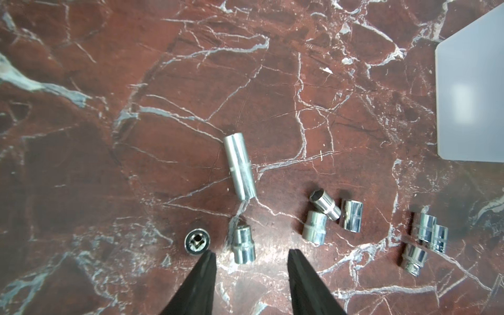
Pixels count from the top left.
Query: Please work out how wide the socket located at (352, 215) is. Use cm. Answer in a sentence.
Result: The socket located at (352, 215) is roughly 1.6 cm across.
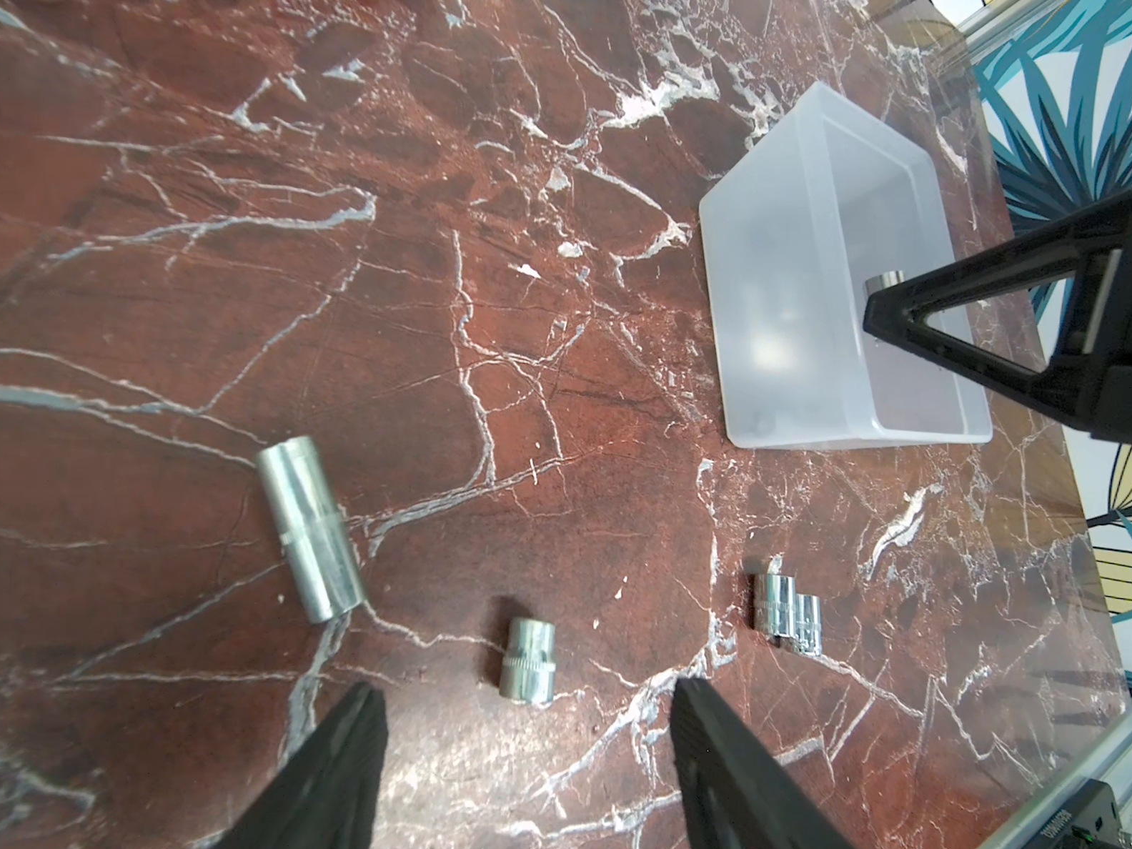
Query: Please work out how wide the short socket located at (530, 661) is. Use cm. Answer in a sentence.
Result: The short socket located at (530, 661) is roughly 1.8 cm across.
